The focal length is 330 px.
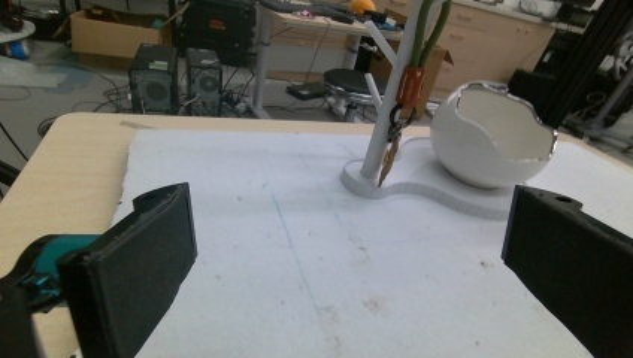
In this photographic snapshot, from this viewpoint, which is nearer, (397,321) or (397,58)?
(397,321)

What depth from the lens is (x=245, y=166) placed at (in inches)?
13.74

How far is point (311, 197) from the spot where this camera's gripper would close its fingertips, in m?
0.214

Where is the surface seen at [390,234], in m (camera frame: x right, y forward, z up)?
(0.069, 0.304, -0.052)

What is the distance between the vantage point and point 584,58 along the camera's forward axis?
1224 millimetres

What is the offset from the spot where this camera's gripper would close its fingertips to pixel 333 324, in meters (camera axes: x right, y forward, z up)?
(0.002, 0.103, -0.090)

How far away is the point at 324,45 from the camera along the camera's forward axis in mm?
2440

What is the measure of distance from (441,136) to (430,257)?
152mm

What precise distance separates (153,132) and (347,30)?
4.100 feet

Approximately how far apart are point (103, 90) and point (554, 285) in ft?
7.567

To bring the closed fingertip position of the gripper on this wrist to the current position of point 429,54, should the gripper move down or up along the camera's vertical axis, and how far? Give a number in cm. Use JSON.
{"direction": "up", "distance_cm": 11.6}

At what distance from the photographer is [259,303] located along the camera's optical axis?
21.9 cm

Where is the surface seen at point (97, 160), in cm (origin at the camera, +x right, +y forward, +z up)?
(-23.0, 33.8, 2.0)

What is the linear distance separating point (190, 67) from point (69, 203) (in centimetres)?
142.5

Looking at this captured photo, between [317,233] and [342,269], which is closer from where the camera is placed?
[342,269]

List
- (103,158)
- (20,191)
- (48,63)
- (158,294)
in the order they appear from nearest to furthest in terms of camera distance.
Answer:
(158,294) → (20,191) → (103,158) → (48,63)

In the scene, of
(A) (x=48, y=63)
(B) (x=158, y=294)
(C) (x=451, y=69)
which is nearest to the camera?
(B) (x=158, y=294)

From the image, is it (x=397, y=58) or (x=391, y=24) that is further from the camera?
(x=391, y=24)

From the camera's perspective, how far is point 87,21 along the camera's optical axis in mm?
1956

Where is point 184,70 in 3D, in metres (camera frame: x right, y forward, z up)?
(-0.672, 1.639, 0.550)

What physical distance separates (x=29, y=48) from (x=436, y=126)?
2.853m

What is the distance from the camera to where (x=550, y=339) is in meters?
0.240

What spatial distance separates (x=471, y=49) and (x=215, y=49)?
2107 millimetres

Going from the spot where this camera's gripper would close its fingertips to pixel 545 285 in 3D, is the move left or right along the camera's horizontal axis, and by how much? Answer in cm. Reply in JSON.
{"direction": "right", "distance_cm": 4.7}

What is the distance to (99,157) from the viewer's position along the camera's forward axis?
343mm

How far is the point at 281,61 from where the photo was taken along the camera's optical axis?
241.4cm

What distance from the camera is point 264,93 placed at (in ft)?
7.714
